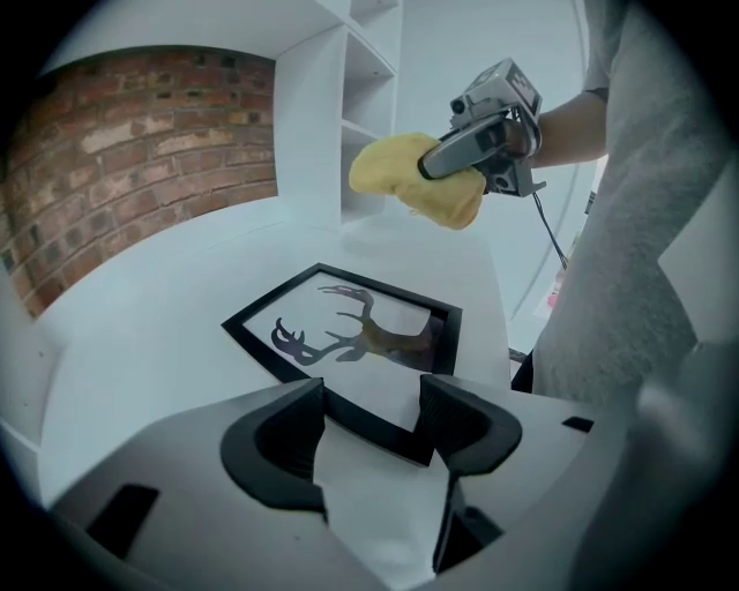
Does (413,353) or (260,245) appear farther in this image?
(260,245)

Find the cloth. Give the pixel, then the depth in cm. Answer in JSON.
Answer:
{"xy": [397, 173], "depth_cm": 13.8}

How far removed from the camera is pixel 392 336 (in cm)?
15.4

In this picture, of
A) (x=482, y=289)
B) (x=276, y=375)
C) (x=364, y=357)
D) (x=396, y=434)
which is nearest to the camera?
(x=396, y=434)

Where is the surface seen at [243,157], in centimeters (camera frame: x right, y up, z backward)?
(-36.8, 39.5, -35.8)

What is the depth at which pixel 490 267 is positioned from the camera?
29.8cm

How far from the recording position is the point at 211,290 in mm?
197

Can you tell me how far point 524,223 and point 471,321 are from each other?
0.800m

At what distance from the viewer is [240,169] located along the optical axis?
1.212ft

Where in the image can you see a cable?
(554, 241)

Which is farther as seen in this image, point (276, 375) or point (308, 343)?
point (308, 343)

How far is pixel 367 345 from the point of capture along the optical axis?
0.474 feet

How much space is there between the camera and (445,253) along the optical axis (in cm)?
33.3

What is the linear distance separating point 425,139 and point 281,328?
8.90 inches

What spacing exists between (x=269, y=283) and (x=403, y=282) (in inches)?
7.18

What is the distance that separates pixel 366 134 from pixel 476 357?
0.516 meters

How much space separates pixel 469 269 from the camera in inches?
11.12

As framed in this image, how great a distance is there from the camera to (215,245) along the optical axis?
335 millimetres

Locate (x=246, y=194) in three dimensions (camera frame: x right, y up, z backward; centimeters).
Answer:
(-37.6, 30.3, -42.1)
